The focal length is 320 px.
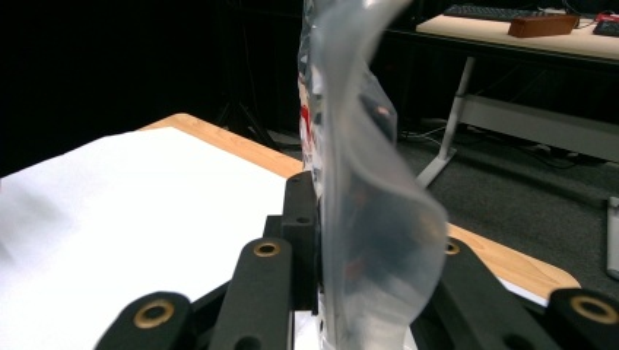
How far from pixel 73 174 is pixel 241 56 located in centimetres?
112.2

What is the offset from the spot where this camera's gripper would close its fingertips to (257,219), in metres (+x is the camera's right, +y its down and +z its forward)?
(-0.079, 0.055, 0.325)

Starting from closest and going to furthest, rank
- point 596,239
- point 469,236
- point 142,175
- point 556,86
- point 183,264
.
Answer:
1. point 183,264
2. point 469,236
3. point 142,175
4. point 596,239
5. point 556,86

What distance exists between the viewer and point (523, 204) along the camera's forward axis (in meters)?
1.43

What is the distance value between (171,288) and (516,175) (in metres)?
1.74

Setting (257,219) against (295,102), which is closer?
(257,219)

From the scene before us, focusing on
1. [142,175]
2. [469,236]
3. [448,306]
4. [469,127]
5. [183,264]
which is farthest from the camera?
[469,127]

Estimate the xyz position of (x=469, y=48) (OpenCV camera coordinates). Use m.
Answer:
(0.465, -0.366, 0.914)

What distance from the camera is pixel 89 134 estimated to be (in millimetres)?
1161

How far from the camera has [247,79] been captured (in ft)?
5.17

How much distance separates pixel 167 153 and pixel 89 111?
31.73 inches

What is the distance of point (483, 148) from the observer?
71.26 inches

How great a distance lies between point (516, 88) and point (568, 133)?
0.35 meters

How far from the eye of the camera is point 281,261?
6.9cm

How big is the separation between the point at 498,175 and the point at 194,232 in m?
1.63

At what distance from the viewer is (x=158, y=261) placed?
1.244ft

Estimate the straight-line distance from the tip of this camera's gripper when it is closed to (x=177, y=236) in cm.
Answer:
35.6

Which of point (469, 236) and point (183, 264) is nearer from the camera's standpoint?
point (183, 264)

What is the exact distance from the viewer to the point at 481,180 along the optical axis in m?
1.57

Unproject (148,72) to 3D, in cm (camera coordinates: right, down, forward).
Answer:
(-65.1, -41.6, 127.7)

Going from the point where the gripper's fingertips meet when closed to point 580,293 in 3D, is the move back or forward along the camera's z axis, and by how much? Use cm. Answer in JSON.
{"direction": "back", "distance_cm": 5.4}

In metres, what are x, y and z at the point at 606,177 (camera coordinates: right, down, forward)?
(1.507, 0.012, 1.597)

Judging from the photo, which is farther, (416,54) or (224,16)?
(416,54)

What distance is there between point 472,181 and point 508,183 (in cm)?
17.9

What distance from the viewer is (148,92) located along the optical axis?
4.284ft

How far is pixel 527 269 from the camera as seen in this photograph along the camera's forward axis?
15.42 inches

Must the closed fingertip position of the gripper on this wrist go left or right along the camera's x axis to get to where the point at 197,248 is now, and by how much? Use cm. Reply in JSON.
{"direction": "left", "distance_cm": 14.8}
